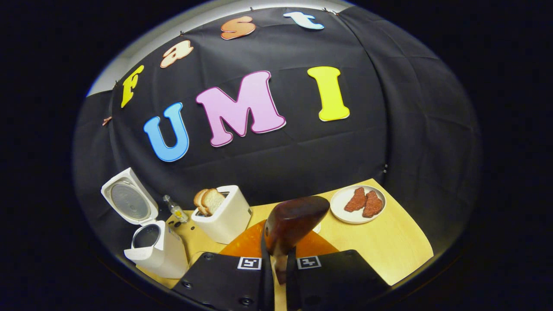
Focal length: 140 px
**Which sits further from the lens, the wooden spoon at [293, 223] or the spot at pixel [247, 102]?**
The spot at pixel [247, 102]

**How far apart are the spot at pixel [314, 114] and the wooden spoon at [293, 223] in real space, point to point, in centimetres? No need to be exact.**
Roughly 60 centimetres

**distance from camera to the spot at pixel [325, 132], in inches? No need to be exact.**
Roughly 24 inches

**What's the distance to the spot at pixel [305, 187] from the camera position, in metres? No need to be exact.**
Roughly 0.70 metres

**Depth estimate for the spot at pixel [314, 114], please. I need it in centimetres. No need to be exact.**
Roughly 58 centimetres

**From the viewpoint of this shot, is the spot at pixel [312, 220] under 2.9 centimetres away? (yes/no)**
No

